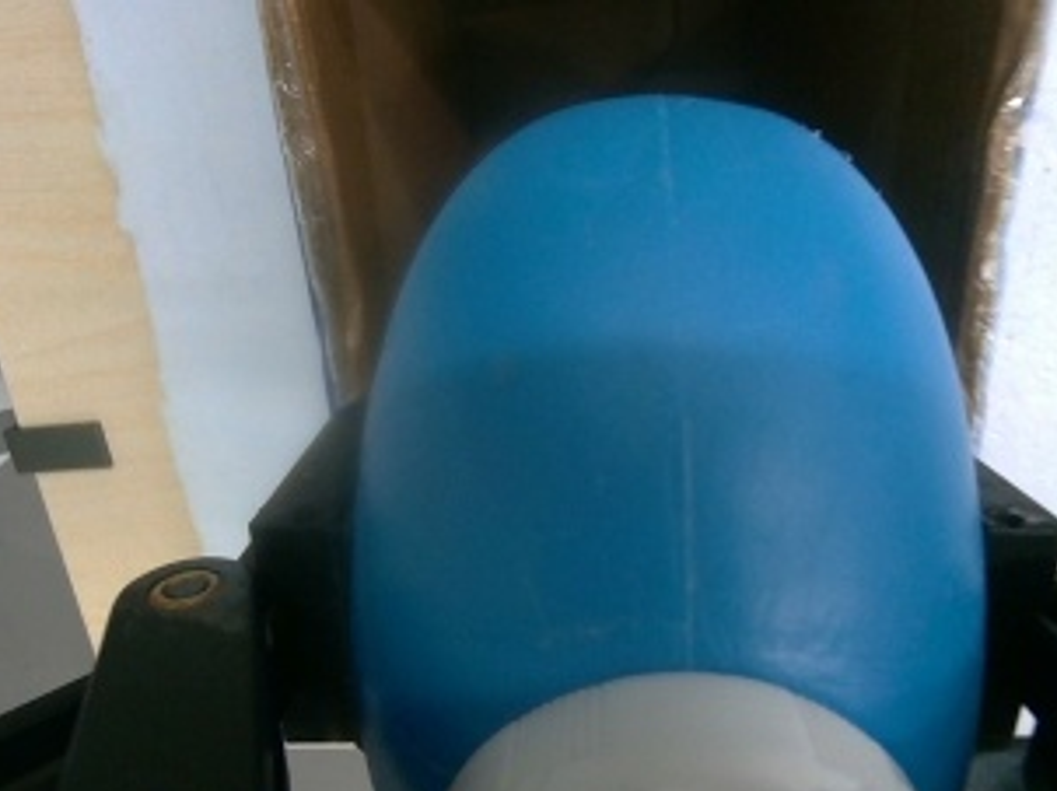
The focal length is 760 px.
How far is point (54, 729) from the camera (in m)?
0.069
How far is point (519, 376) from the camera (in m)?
0.069
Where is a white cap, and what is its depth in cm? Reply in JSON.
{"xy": [677, 771], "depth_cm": 5.1}
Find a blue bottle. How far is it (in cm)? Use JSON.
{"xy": [666, 435], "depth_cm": 6.5}
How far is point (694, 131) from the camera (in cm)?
7.8
